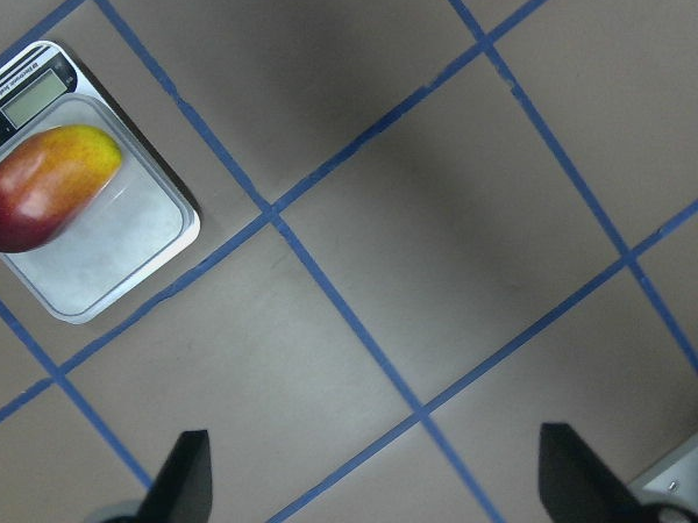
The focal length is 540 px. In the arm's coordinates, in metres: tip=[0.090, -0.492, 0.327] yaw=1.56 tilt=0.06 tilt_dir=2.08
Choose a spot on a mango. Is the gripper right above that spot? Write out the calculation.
Mango: at (29, 198)
Going straight down, the gripper lands at: (325, 279)
Gap right in the picture: about -0.212 m
Gap up in the picture: about 0.078 m
Picture right, in the arm's axes = (cos(yaw), sin(yaw)) = (cos(1.56), sin(1.56)) = (0.011, 1.000)
Picture up, in the arm's axes = (-sin(yaw), cos(yaw)) = (-1.000, 0.011)
Move = gap right * picture right + gap up * picture up = -0.212 * (0.011, 1.000) + 0.078 * (-1.000, 0.011) = (-0.080, -0.211) m
Target = tip + move = (0.090, -0.492) + (-0.080, -0.211) = (0.010, -0.703) m
Distance to move = sqrt((-0.080)^2 + (-0.211)^2) = 0.226 m
Lined up (within 0.02 m)? 0.226 >= 0.02, so no
